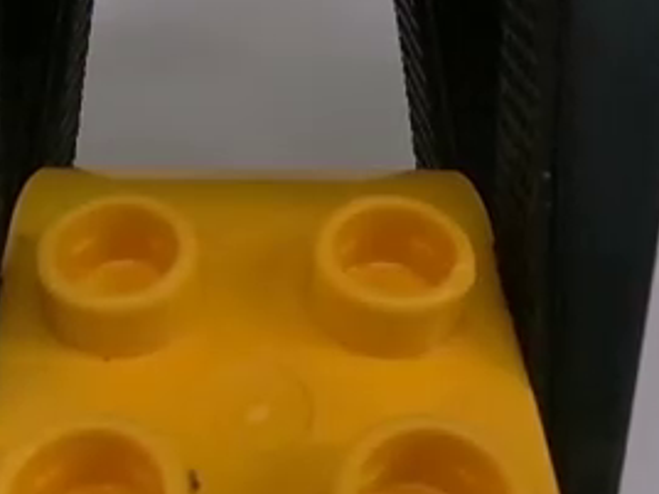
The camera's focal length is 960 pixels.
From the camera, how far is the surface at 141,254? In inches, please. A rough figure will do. About 3 inches
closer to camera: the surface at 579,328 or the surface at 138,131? The surface at 579,328
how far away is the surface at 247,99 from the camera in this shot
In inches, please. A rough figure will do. About 6 inches
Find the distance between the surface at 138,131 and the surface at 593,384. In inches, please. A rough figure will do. About 4 inches
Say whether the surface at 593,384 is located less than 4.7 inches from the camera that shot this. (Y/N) Y
